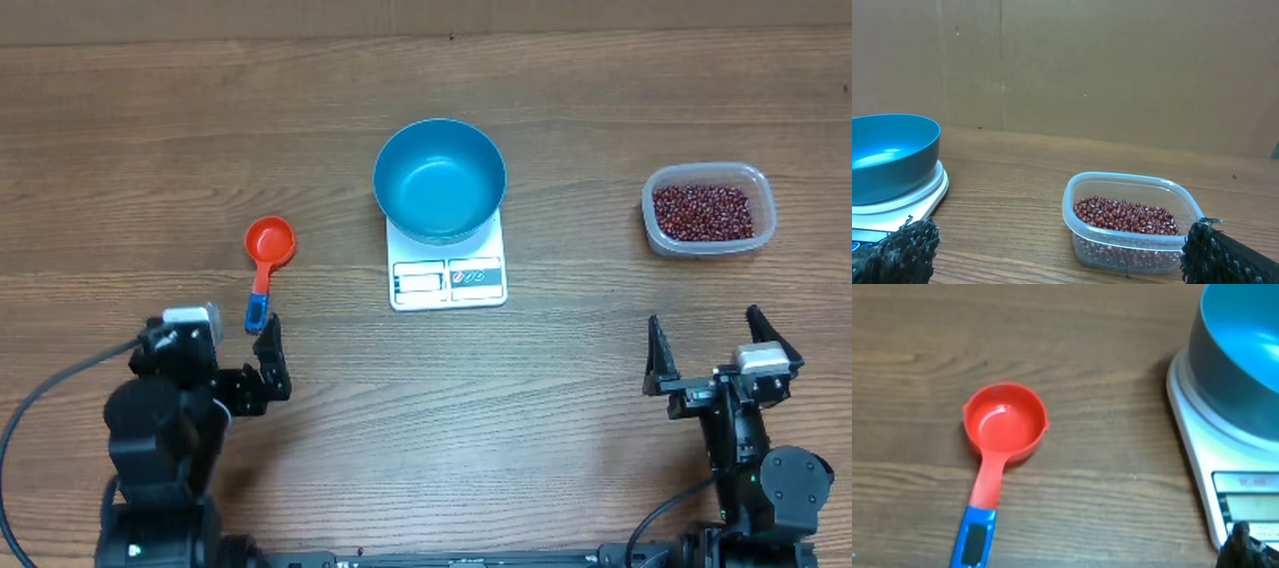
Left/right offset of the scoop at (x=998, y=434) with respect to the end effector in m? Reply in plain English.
Seen from the wrist camera, the scoop at (x=998, y=434) is offset from the fingertips by 0.030m left.
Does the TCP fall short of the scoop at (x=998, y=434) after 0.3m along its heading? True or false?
false
